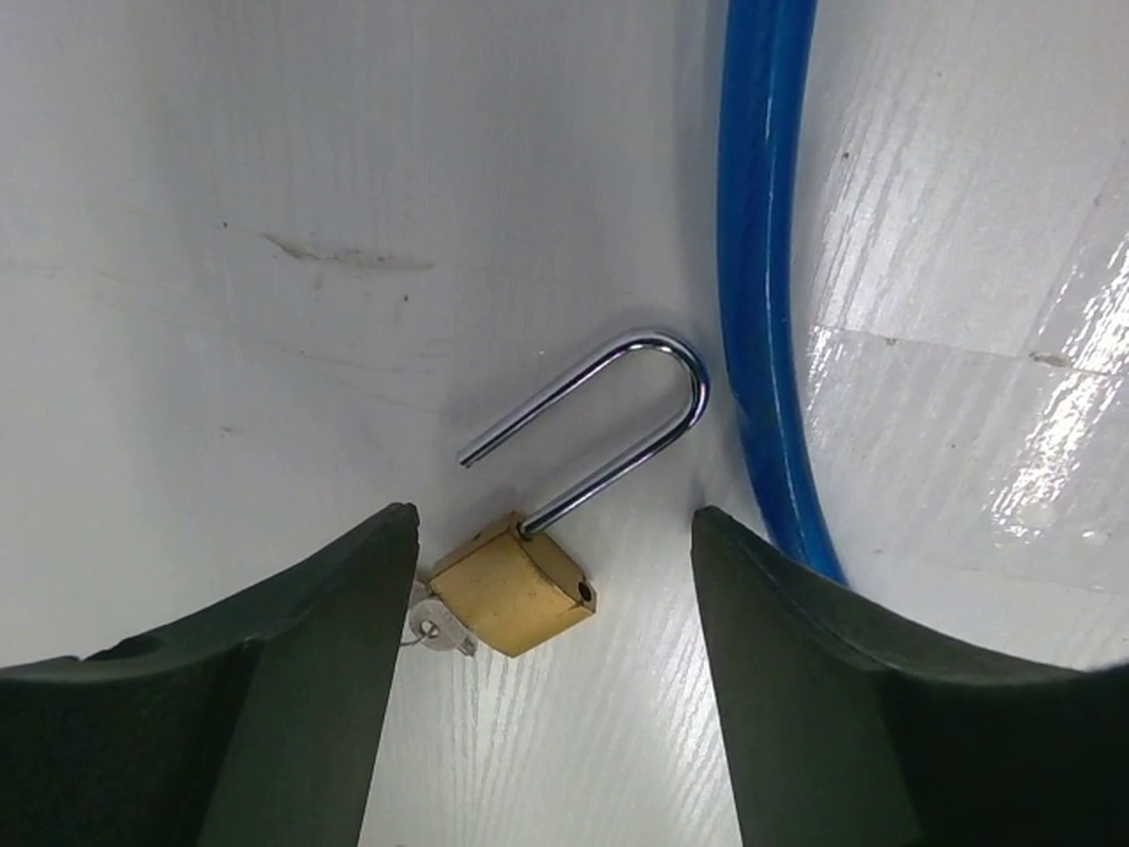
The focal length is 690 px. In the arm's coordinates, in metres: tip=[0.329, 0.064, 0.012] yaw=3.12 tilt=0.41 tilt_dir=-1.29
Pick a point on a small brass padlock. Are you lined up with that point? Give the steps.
Small brass padlock: at (515, 590)
Going straight down, the gripper lands at: (554, 505)
Error right in the image ≈ -0.008 m
Error up in the image ≈ -0.018 m
Image right, in the arm's axes = (cos(yaw), sin(yaw)) = (cos(3.12), sin(3.12)) = (-1.000, 0.022)
Image up, in the arm's axes = (-sin(yaw), cos(yaw)) = (-0.022, -1.000)
Move = error right × image right + error up × image up = -0.008 × (-1.000, 0.022) + (-0.018) × (-0.022, -1.000) = (0.008, 0.018) m
Target = tip + move = (0.329, 0.064) + (0.008, 0.018) = (0.337, 0.082) m
Distance to move = √(0.008² + 0.018²) = 0.01970 m
Lined up (within 0.02 m)? 0.01970 < 0.02, so yes
